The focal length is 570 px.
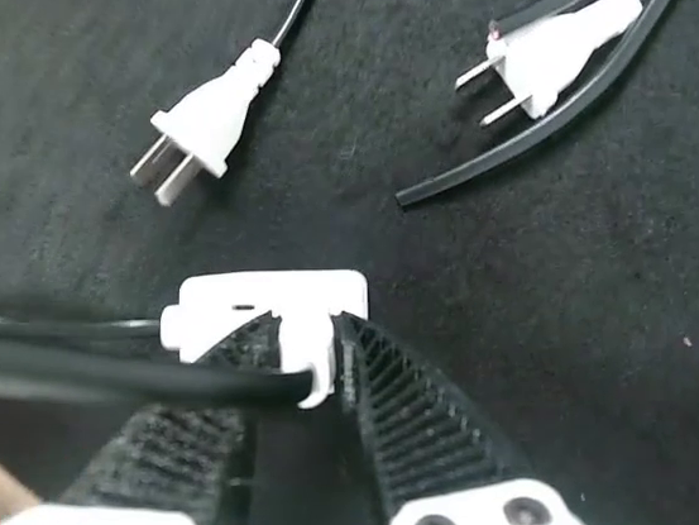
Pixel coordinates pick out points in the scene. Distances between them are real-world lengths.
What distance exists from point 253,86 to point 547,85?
79mm

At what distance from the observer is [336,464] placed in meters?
0.16

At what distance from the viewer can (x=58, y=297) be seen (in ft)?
0.56

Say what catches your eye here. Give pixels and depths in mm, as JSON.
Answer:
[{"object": "white rectangular plastic outlet socket", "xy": [266, 301], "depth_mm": 138}, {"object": "white two-prong plug", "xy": [207, 115], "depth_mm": 155}]

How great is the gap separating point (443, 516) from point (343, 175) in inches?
4.11

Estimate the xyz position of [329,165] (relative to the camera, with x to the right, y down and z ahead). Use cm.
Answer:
(-0.6, -2.8, 16.3)

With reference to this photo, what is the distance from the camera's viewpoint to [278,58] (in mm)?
162

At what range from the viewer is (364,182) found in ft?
0.53

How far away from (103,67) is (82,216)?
45 millimetres

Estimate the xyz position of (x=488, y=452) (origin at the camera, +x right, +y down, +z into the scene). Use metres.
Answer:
(0.021, 0.029, 0.090)

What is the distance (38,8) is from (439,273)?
0.15m

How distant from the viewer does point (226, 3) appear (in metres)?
0.17

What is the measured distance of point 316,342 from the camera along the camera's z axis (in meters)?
0.13

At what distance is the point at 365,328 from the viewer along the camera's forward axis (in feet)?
0.41

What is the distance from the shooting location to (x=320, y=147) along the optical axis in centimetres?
16.3
